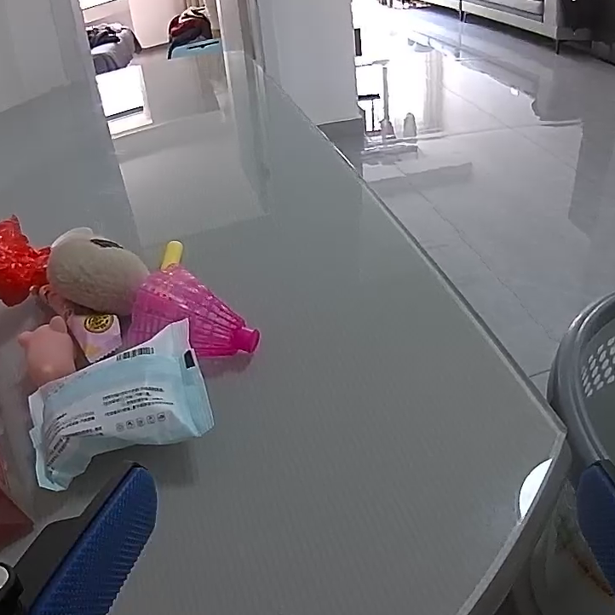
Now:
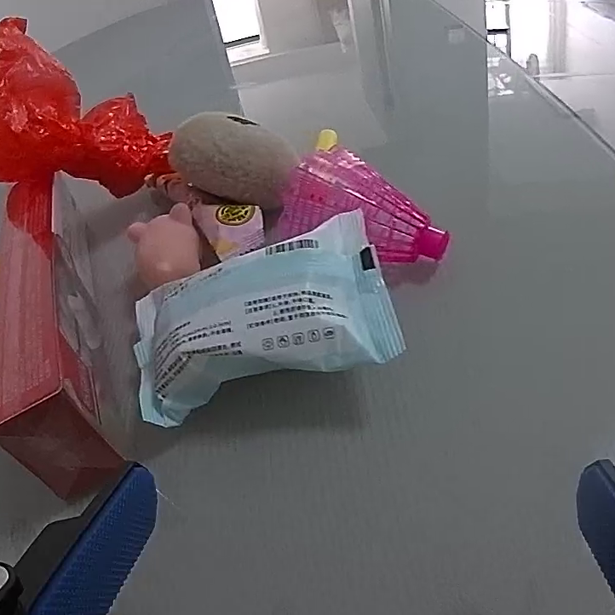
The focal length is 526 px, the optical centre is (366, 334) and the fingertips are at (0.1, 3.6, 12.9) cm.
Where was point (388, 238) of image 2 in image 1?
[211, 338]
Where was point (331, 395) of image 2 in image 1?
[172, 460]
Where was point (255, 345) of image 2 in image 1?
[111, 428]
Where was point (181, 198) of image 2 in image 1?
[58, 309]
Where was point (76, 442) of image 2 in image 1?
out of view
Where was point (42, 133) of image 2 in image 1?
out of view
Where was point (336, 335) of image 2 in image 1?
[165, 418]
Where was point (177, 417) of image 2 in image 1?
[64, 484]
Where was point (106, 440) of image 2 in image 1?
[14, 503]
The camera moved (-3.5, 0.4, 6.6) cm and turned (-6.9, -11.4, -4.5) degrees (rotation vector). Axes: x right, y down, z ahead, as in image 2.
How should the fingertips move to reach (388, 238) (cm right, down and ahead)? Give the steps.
In image 1: (211, 338)
Lens distortion: too large to triangulate
Depth ≈ 21.5 cm
Right of the camera = (x - centre x) × depth / focal length = (388 - 366) × 21.5 / 526 = 0.9 cm
Down from the camera = (y - centre y) × depth / focal length = (238 - 334) × 21.5 / 526 = -3.9 cm
Offset = (right, down, depth) - fingertips = (0.9, -3.9, 21.5) - (0.1, 3.6, 12.9) = (0.8, -7.5, 8.6) cm
Would the fingertips close on that exact spot? no
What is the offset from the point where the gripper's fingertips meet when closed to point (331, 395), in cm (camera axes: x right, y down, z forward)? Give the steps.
In image 1: (172, 460)
Lens distortion: too large to triangulate
Depth ≈ 19.2 cm
Right of the camera = (x - centre x) × depth / focal length = (331 - 366) × 19.2 / 526 = -1.3 cm
Down from the camera = (y - centre y) × depth / focal length = (395 - 334) × 19.2 / 526 = 2.2 cm
Offset = (right, down, depth) - fingertips = (-1.3, 2.2, 19.2) - (0.1, 3.6, 12.9) = (-1.4, -1.4, 6.3) cm
Would the fingertips close on that exact spot? no
